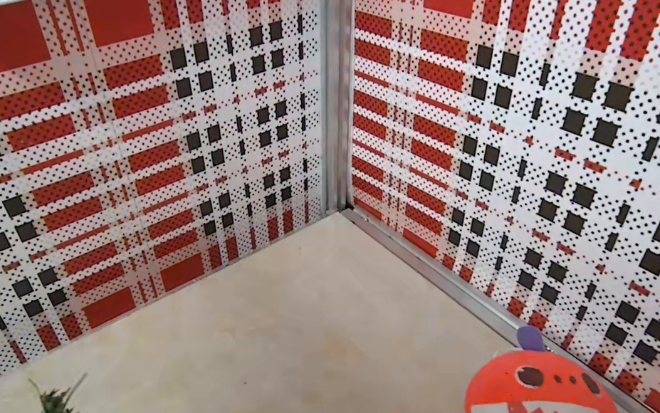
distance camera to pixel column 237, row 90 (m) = 0.652
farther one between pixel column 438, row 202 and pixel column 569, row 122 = pixel column 438, row 202
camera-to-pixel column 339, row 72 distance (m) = 0.717
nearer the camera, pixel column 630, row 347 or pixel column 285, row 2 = pixel column 630, row 347
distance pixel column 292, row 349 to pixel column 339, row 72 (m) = 0.374
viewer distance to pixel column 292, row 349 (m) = 0.573
